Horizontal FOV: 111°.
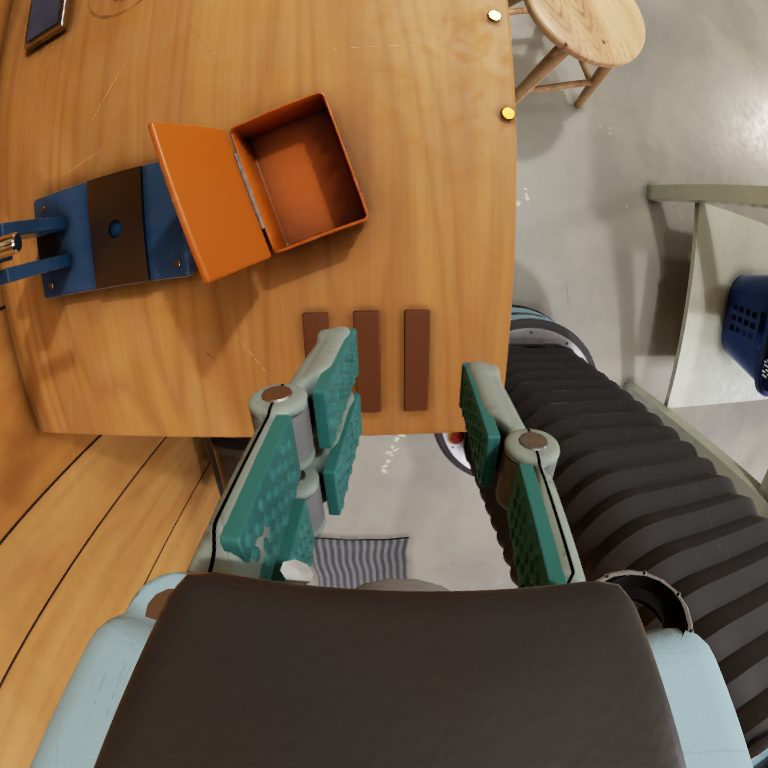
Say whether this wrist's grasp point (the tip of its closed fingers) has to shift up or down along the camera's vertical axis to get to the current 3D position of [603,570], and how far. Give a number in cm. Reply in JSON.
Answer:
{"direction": "down", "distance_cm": 20.5}

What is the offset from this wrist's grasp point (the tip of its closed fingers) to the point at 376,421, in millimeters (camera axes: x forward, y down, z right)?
(299, 33, -17)

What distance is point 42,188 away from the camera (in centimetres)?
30.2

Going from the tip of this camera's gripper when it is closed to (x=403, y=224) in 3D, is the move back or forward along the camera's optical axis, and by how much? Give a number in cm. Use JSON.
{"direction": "forward", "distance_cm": 22.0}

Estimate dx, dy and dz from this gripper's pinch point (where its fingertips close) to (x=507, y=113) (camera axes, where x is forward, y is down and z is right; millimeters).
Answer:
(173, -266, 109)

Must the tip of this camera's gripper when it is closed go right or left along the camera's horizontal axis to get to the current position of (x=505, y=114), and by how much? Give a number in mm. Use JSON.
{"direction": "right", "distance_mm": 107}

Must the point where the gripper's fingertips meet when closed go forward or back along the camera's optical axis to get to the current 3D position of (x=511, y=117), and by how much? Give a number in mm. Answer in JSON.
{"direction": "forward", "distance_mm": 174}

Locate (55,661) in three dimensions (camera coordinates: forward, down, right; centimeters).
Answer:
(34.3, 41.7, -49.3)

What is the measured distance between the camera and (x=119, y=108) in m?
0.281

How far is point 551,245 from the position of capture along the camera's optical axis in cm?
110.2

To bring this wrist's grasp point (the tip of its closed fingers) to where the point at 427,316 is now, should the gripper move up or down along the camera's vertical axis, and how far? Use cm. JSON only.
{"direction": "up", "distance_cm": 7.4}

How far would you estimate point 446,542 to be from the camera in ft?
5.089

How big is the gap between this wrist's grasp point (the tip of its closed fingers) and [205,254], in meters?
0.183

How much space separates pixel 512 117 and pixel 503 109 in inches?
0.46

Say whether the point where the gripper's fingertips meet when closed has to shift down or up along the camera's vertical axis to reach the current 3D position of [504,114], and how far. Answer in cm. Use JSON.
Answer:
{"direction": "up", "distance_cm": 26.4}

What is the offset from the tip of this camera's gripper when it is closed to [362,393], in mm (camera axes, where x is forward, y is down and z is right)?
(280, 2, -31)

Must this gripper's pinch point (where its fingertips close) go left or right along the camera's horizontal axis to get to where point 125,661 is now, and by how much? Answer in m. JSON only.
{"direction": "left", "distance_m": 0.038}

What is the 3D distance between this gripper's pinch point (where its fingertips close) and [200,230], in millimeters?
194
